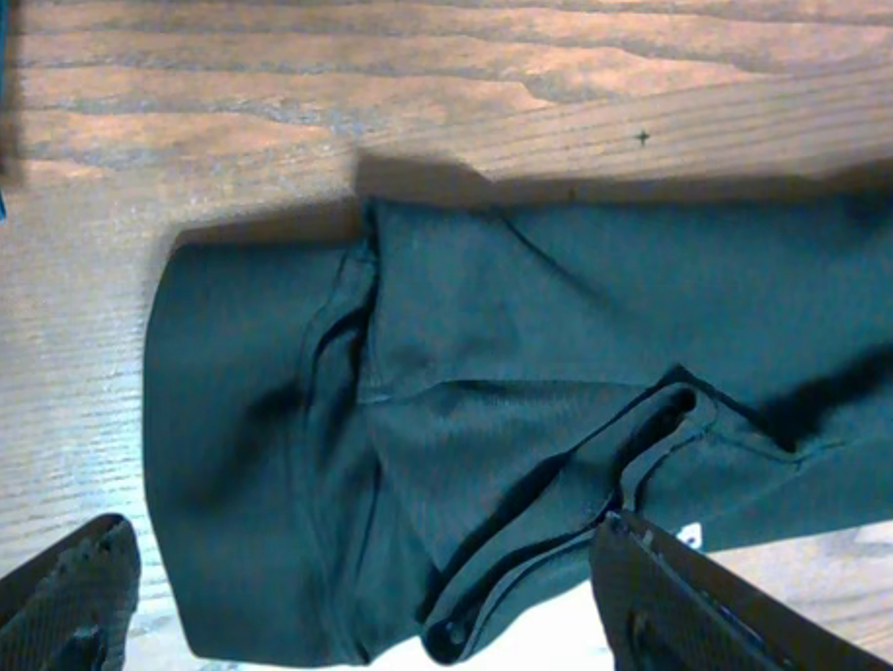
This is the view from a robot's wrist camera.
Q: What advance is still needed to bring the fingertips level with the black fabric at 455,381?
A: 14.4 cm
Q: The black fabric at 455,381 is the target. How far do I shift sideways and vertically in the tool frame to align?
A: right: 3.5 cm / down: 5.9 cm
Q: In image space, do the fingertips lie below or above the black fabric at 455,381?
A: below
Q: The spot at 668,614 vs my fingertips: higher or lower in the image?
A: lower
